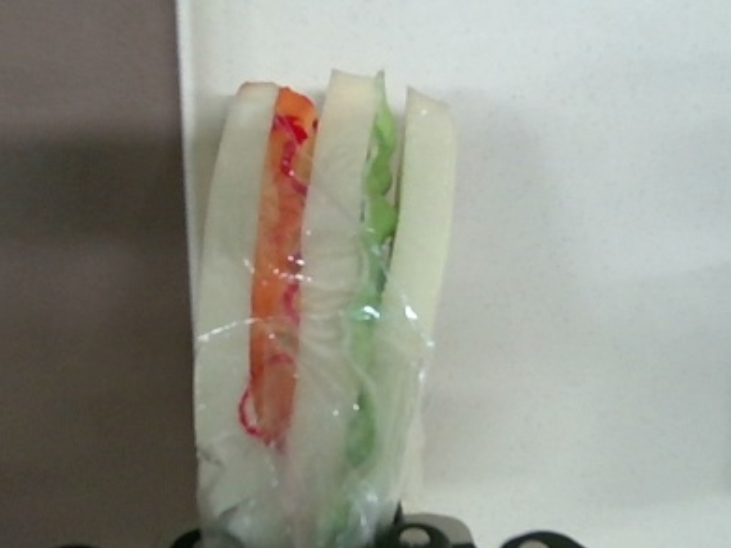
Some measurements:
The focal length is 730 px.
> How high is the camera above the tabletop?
Approximately 21.4 centimetres.
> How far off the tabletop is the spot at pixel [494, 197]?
Approximately 0.0 centimetres.
